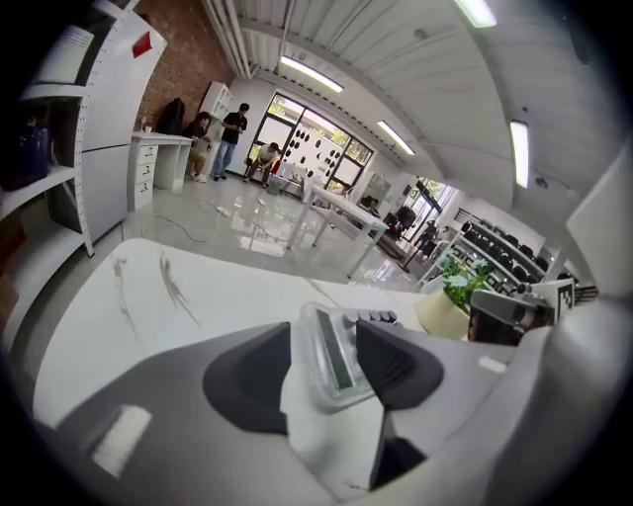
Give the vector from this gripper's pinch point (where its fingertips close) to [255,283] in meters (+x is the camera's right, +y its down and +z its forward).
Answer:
(-0.080, -0.019, 0.050)

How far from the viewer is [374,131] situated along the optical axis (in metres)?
3.585

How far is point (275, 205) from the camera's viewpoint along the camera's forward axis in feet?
9.508

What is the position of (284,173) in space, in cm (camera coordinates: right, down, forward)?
(-91.8, -210.3, 357.6)

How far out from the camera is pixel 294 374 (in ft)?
0.357

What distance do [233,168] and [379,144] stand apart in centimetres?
447.3

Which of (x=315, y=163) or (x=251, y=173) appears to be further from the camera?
(x=315, y=163)

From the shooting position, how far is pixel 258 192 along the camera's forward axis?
3.142 metres

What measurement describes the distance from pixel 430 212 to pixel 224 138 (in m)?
7.247

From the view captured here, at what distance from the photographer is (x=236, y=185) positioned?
2.891 metres

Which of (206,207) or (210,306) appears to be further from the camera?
(206,207)

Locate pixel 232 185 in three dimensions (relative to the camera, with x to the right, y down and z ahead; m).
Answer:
(-1.851, -1.461, 2.764)

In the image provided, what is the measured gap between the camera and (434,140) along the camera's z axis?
2.243 meters

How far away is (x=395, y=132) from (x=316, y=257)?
3140 millimetres

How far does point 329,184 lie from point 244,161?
8.835 feet

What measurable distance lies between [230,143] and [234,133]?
22.6 centimetres

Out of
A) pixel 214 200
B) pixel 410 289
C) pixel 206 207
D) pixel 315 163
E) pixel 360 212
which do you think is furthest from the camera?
pixel 315 163

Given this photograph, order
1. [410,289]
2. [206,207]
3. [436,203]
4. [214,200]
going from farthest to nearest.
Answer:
[436,203], [410,289], [214,200], [206,207]

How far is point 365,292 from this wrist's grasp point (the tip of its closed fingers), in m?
0.168

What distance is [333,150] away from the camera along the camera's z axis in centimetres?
411.9

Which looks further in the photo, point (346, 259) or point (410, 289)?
point (410, 289)

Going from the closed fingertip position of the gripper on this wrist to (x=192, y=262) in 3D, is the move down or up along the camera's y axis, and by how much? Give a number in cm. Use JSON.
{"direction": "up", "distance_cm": 4.3}

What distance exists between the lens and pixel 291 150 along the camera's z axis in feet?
12.659

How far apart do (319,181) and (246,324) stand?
470.9cm

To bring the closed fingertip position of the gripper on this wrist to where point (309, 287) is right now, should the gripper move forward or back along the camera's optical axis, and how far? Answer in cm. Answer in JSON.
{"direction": "forward", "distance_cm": 9.0}

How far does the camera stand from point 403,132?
2542 mm

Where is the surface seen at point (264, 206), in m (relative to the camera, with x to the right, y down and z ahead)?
(-1.002, -0.867, 2.561)
